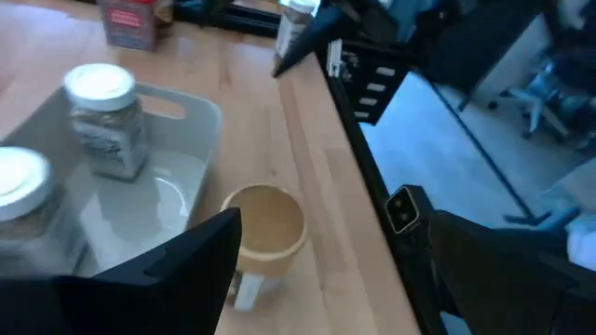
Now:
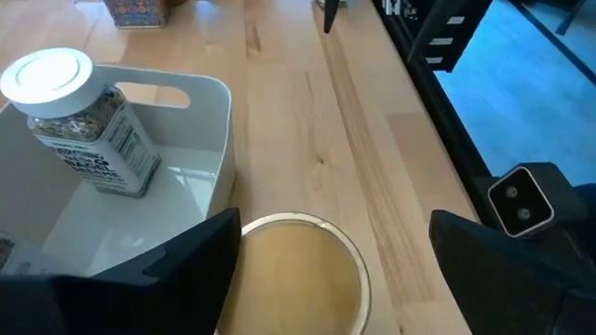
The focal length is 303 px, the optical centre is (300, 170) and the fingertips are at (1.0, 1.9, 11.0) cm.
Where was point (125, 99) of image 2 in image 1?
[142, 106]
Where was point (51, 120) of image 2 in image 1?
[93, 112]
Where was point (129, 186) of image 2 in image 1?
[127, 171]
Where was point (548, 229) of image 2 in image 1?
[416, 226]
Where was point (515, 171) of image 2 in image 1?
[400, 190]
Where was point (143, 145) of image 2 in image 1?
[143, 143]
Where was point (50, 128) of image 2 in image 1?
[90, 117]
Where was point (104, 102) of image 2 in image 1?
[132, 106]
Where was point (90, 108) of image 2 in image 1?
[123, 109]
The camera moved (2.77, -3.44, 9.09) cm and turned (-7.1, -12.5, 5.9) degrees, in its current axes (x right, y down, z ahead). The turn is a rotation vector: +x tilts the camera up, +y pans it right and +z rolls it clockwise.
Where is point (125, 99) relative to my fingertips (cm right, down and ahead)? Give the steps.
Same point in image 1: (142, 106)
Lens distortion: small
Without the rotation = (142, 106) rotated by (7.1, 12.5, -5.9) degrees = (208, 85)
Shift in x = 208 − 125 = 83 px
Pixels from centre = 208 − 300 = -92 px
Depth = (focal length × move right − pixels from centre × move ahead) ÷ shift = (303 × 2.77 − (-92) × 9.09) ÷ 83 = (839.31 − (-836.28)) ÷ 83 = 1675.59 ÷ 83 = 20.2 cm
Right of the camera = (x − centre x) × depth ÷ focal length = (125 − 300) × 20.2 ÷ 303 = -11.7 cm
Down from the camera = (y − centre y) × depth ÷ focal length = (99 − 170) × 20.2 ÷ 303 = -4.7 cm
From the fingertips = (right, down, depth) − fingertips = (-11.7, -4.7, 20.2) − (1.0, 1.9, 11.0) = (-12.7, -6.6, 9.2) cm
Between the fingers? no
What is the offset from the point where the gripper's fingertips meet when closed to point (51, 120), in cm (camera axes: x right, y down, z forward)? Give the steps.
Same point in image 1: (93, 112)
Lens distortion: small
Without the rotation = (93, 112) rotated by (7.1, 12.5, -5.9) degrees = (169, 98)
Shift in x = 169 − 51 = 118 px
Pixels from centre = 169 − 300 = -131 px
Depth = (focal length × move right − pixels from centre × move ahead) ÷ shift = (303 × 2.77 − (-131) × 9.09) ÷ 118 = (839.31 − (-1190.79)) ÷ 118 = 2030.1 ÷ 118 = 17.2 cm
Right of the camera ≈ -14.4 cm
Down from the camera ≈ -2.9 cm
From the fingertips = (right, down, depth) − fingertips = (-14.4, -2.9, 17.2) − (1.0, 1.9, 11.0) = (-15.4, -4.8, 6.2) cm
Between the fingers? no
